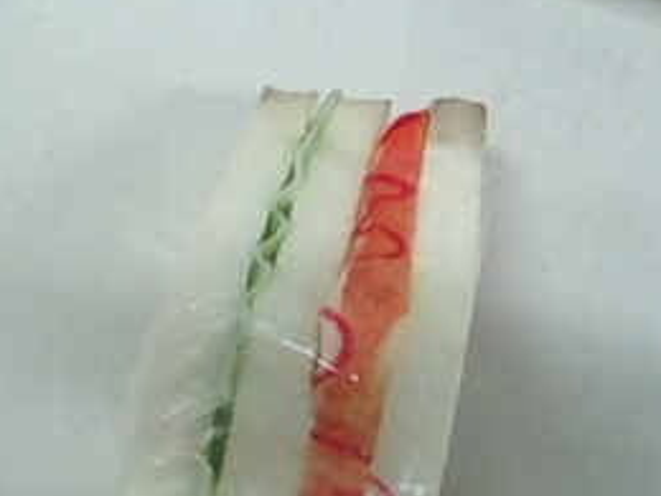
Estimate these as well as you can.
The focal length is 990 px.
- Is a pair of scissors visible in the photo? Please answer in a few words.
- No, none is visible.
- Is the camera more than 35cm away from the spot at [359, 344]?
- Nope.
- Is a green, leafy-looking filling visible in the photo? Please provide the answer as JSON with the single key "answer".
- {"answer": "yes"}
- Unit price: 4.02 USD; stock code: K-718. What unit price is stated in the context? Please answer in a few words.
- 4.02 USD
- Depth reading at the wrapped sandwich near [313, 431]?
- 14cm.
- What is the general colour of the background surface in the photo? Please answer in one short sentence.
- The background surface is a pale greyish white.
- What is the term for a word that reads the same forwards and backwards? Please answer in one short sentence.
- Such a word is called a palindrome.
